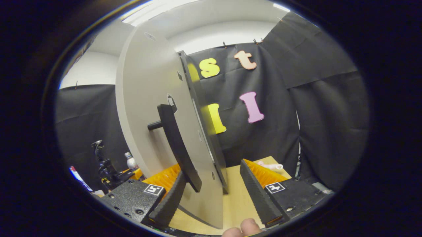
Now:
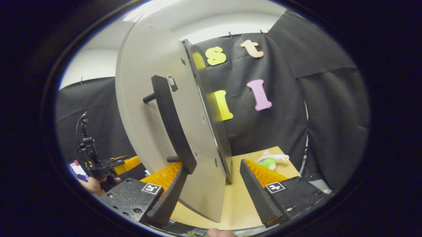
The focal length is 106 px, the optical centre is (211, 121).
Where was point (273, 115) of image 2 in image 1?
[265, 126]
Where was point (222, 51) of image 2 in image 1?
[216, 63]
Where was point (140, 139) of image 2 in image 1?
[152, 167]
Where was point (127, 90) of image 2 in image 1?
[133, 118]
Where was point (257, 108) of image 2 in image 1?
[249, 120]
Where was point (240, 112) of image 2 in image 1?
[233, 125]
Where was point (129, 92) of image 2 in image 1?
[135, 121]
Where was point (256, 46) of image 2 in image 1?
[249, 58]
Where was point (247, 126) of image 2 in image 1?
[240, 138]
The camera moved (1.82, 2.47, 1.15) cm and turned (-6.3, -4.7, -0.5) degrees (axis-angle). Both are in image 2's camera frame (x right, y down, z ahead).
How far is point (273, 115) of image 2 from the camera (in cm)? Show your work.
Match in image 1: (265, 126)
Lens distortion: too large to triangulate
Depth by eye ≈ 80.8 cm
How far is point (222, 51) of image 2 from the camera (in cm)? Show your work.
Match in image 1: (216, 63)
Lens distortion: too large to triangulate
Depth by eye ≈ 87.2 cm
